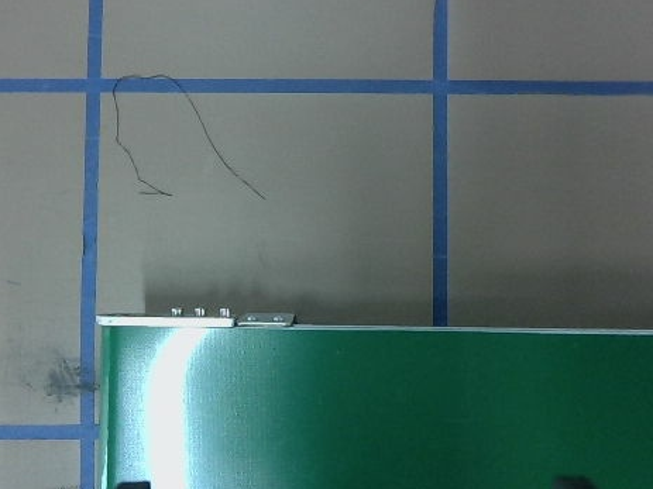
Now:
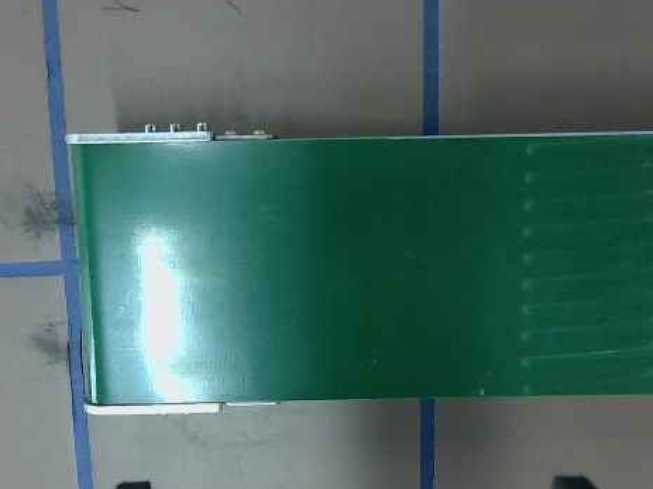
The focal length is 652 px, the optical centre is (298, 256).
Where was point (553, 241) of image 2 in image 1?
[561, 436]
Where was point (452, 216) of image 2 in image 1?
[461, 408]
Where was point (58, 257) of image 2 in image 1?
[77, 421]
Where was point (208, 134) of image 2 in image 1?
[230, 321]
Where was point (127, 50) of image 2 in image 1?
[159, 229]
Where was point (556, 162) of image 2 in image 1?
[561, 360]
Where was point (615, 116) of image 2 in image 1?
[618, 306]
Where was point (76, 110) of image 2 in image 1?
[107, 282]
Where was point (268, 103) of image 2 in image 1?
[287, 283]
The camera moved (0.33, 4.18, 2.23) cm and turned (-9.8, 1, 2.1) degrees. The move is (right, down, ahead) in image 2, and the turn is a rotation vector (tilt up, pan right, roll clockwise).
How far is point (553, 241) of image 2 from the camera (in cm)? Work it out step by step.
Same point in image 1: (561, 436)
Lens distortion: small
Corrected for the turn = (561, 436) rotated by (9.8, -1, -2.1) degrees = (544, 310)
Shift in y = 310 − 241 = 69 px
Pixels from centre = 310 − 256 = 54 px
Depth = (focal length × move down − pixels from centre × move ahead) ÷ shift = (652 × 4.18 − 54 × 2.23) ÷ 69 = (2725.36 − 120.42) ÷ 69 = 2604.94 ÷ 69 = 37.8 cm
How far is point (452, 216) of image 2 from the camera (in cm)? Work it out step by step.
Same point in image 1: (461, 408)
Lens distortion: small
Corrected for the turn = (461, 408) rotated by (9.8, -1, -2.1) degrees = (449, 288)
Shift in y = 288 − 216 = 72 px
Pixels from centre = 288 − 256 = 32 px
Depth = (focal length × move down − pixels from centre × move ahead) ÷ shift = (652 × 4.18 − 32 × 2.23) ÷ 72 = (2725.36 − 71.36) ÷ 72 = 2654 ÷ 72 = 36.9 cm
